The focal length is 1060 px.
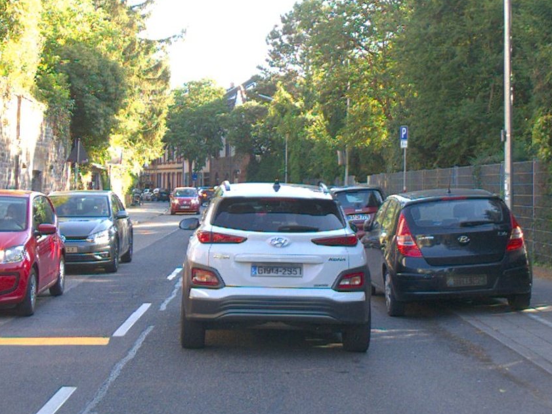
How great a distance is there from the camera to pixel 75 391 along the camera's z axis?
7763mm

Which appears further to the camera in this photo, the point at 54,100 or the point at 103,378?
the point at 54,100

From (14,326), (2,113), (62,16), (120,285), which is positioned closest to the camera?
(14,326)

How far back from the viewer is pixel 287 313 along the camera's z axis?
30.6 feet

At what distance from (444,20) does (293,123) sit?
49.1 metres

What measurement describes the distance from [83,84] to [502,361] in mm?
29863

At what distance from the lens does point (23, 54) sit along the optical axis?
31434 mm

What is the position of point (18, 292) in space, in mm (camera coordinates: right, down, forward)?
(-3005, 950, 12265)

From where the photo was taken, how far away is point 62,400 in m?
7.44

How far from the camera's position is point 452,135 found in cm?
2934

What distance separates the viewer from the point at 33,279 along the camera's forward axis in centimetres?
1243

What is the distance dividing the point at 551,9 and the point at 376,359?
8.72 meters

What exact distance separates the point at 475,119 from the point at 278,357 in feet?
60.5

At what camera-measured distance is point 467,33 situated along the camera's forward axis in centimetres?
2847

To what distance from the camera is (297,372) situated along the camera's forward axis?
8852mm

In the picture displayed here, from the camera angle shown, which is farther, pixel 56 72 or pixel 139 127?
pixel 139 127

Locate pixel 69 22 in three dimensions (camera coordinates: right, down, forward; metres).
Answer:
(-7.68, -6.51, 38.84)

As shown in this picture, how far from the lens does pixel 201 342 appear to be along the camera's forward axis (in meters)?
9.72

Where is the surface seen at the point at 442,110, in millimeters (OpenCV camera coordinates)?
(4879, -2697, 31384)

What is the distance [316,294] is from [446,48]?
19725 mm

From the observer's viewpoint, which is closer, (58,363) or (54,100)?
(58,363)

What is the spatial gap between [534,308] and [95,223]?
8.61m

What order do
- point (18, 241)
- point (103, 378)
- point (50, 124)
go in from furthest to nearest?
point (50, 124) → point (18, 241) → point (103, 378)
